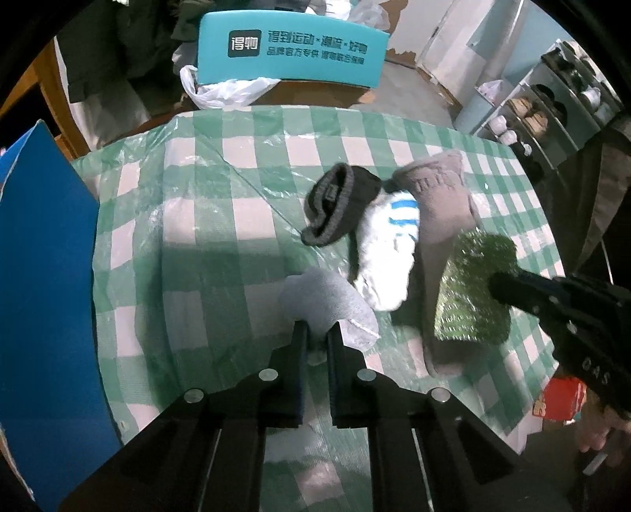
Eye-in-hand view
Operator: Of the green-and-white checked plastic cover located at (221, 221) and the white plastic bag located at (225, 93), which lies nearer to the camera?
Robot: green-and-white checked plastic cover
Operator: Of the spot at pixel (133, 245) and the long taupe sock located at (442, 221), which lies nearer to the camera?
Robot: spot at pixel (133, 245)
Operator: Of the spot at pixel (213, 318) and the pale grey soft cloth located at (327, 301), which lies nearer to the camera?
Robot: pale grey soft cloth located at (327, 301)
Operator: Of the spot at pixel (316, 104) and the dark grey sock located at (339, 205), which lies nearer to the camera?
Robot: dark grey sock located at (339, 205)
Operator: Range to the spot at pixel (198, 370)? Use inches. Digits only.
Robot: 4.9
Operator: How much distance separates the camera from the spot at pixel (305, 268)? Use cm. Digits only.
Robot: 17.8
